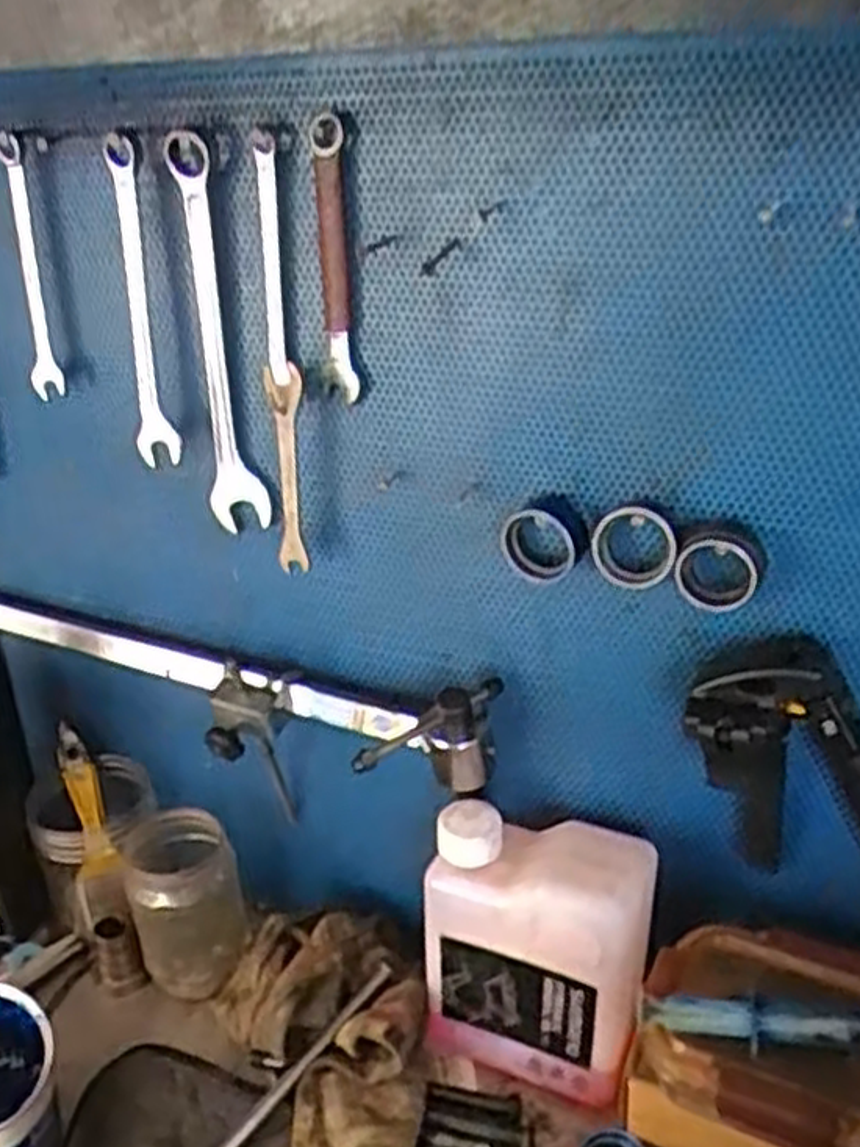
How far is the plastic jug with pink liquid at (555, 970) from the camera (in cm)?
64.8
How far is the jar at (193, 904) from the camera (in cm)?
74.8
